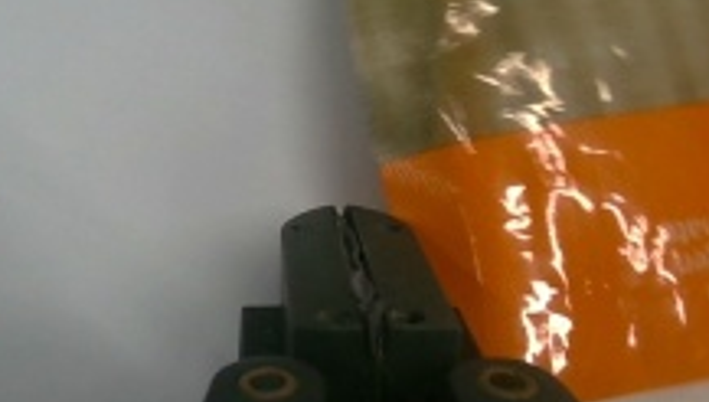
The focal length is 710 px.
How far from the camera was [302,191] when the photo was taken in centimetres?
12.2

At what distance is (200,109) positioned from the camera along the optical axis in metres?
0.12

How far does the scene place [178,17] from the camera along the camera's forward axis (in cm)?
12.7

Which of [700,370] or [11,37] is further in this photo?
[11,37]

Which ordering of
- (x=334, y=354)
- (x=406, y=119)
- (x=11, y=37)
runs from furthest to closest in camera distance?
(x=11, y=37) > (x=406, y=119) > (x=334, y=354)

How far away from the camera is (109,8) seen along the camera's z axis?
0.12 metres

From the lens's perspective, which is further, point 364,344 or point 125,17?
point 125,17

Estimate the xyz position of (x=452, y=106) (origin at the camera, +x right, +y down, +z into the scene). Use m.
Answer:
(0.013, -0.013, 0.099)

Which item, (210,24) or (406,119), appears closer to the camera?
(406,119)

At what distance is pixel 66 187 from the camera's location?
0.380 ft

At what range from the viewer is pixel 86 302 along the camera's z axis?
0.11m

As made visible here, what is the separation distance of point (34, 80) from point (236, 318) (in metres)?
0.06

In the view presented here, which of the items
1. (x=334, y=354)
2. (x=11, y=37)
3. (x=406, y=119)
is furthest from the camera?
(x=11, y=37)

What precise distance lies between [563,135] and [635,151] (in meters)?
0.01

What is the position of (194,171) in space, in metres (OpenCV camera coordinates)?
(-0.028, -0.005, 0.120)

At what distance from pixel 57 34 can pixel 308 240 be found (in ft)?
0.20

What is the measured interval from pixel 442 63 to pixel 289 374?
0.161 feet

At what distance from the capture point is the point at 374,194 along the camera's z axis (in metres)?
0.11

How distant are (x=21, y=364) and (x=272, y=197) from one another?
1.94 inches

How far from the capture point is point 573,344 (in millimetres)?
94

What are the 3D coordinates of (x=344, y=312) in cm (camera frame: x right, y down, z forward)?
(-0.1, 1.3, 8.1)

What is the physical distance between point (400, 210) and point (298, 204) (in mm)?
28

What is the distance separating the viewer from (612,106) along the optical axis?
0.335 feet
